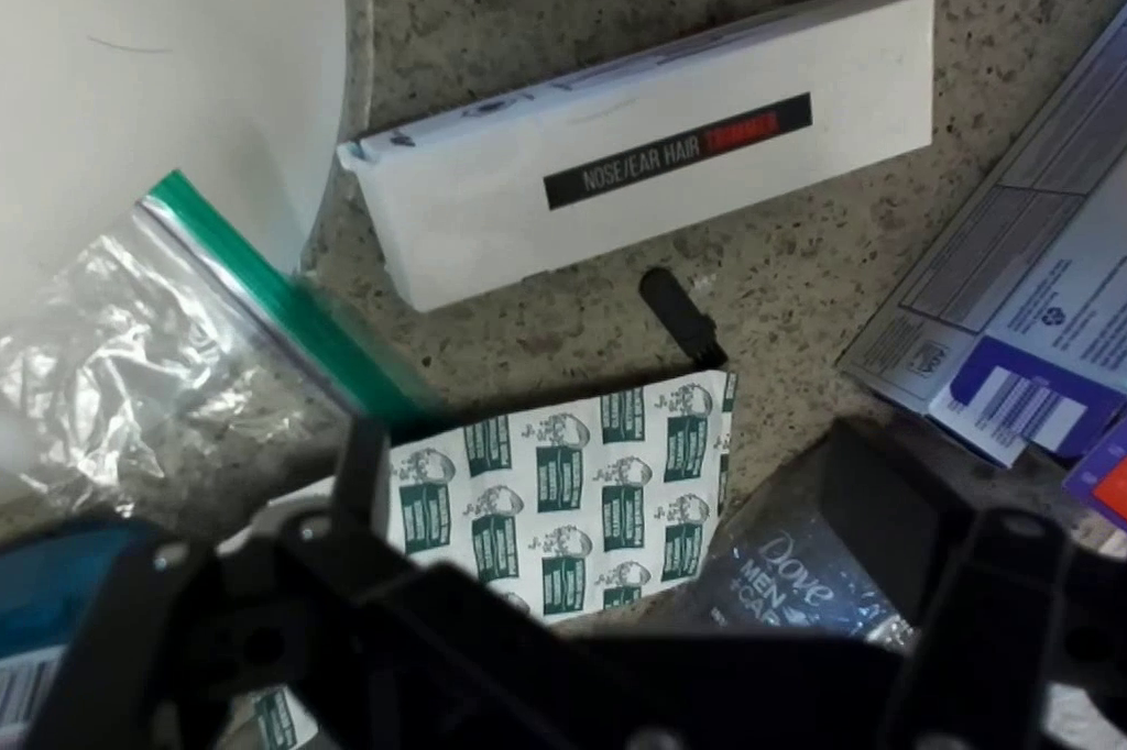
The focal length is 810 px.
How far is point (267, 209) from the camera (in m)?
0.231
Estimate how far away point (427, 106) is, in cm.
22.9
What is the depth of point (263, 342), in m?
0.245
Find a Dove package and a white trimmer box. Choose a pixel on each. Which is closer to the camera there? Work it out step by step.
Dove package: at (777, 580), depth ~ 29.4 cm
White trimmer box: at (643, 156), depth ~ 20.6 cm
Compare the depths: 20.6 < 29.4
Closer to the camera: white trimmer box
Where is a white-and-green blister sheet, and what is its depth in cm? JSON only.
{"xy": [560, 509], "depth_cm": 28.4}
